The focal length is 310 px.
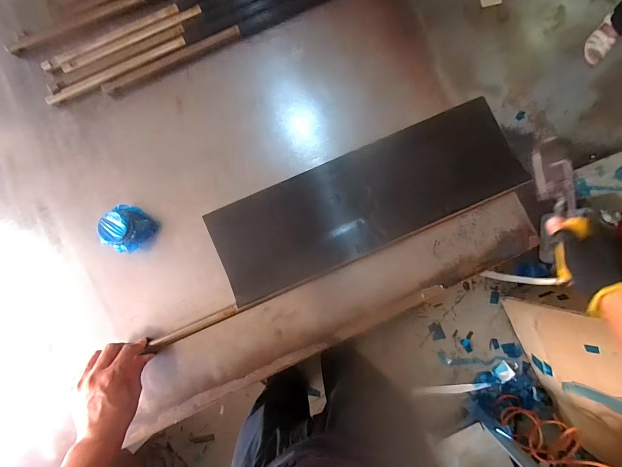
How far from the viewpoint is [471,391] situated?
1.31 meters

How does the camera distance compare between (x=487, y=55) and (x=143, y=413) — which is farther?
(x=487, y=55)

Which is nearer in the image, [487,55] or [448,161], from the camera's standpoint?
[448,161]

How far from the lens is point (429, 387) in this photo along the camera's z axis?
130.8cm

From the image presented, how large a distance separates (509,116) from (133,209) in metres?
1.51

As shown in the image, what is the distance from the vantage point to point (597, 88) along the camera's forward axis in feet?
4.44

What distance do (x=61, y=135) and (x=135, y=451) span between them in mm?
1323

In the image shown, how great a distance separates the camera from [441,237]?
1.769 ft

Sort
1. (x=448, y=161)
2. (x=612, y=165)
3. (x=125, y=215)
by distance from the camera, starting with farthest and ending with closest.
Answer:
(x=612, y=165) > (x=448, y=161) > (x=125, y=215)

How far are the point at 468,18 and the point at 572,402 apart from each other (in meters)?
1.57

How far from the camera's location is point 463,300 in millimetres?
1320

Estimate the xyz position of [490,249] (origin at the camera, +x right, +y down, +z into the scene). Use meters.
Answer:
(0.314, 0.028, 0.548)

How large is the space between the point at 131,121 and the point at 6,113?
22.7cm

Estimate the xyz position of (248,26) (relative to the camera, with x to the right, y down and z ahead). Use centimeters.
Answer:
(-10.9, -36.4, 54.8)

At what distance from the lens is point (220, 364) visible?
0.54 meters

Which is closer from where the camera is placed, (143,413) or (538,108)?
(143,413)

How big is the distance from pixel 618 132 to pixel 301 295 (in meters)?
1.63

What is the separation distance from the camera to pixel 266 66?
548 millimetres

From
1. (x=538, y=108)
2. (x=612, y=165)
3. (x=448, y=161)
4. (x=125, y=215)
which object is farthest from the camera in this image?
(x=538, y=108)

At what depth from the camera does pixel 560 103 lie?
4.427 feet

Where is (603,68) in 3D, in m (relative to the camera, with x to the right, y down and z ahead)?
(1.236, -0.695, 1.319)

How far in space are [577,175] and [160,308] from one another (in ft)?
5.01

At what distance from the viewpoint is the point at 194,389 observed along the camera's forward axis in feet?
1.74
